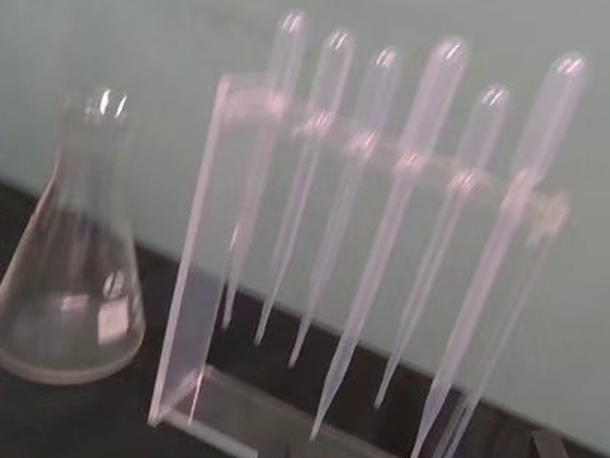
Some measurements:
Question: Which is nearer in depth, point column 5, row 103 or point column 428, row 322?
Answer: Point column 428, row 322

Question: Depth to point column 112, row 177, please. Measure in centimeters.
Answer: Roughly 32 centimeters

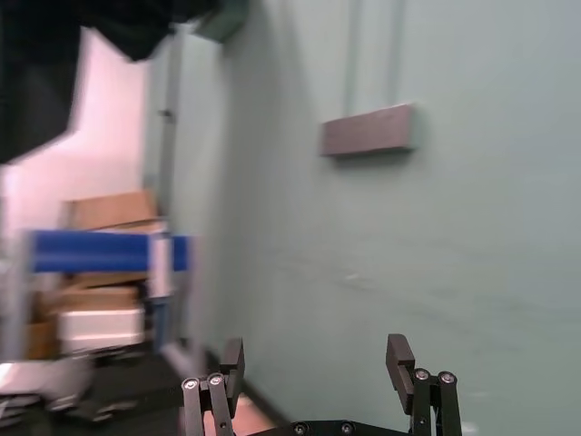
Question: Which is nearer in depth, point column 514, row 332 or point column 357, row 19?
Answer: Point column 514, row 332

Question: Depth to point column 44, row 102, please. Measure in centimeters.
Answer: Roughly 110 centimeters

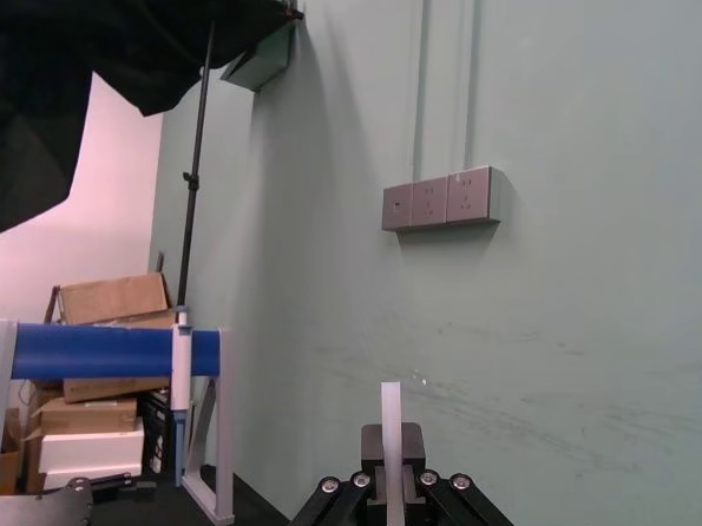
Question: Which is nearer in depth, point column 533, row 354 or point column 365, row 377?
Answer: Point column 533, row 354

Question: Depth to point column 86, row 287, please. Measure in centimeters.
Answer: Roughly 169 centimeters

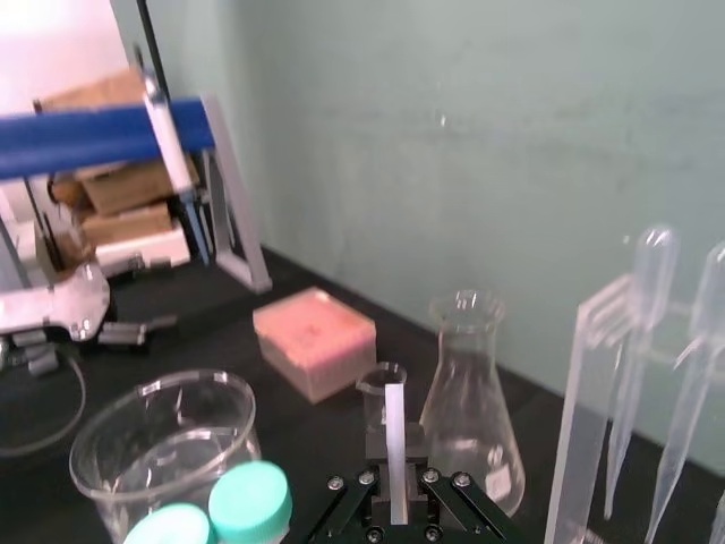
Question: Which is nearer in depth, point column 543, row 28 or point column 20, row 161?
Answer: Point column 20, row 161

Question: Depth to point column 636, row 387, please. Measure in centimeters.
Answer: Roughly 20 centimeters

